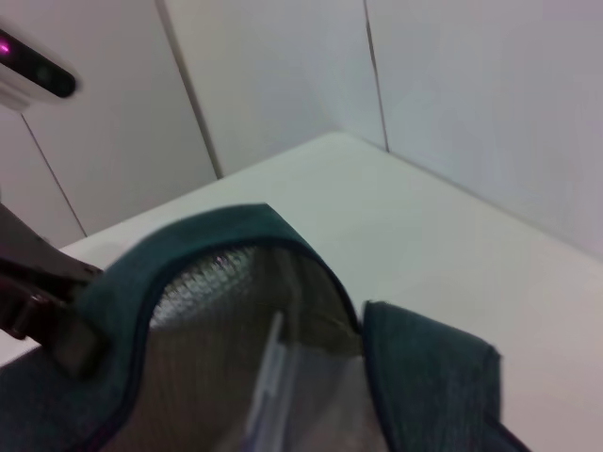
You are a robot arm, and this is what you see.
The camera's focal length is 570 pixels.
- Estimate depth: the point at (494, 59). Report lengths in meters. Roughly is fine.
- about 0.48 m
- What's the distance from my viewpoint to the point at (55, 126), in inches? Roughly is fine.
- about 52 in
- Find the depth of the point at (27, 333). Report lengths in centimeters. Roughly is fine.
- about 24 cm
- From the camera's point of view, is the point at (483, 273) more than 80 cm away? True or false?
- false
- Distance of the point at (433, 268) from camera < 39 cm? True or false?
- false
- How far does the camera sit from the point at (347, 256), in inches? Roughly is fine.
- about 22 in
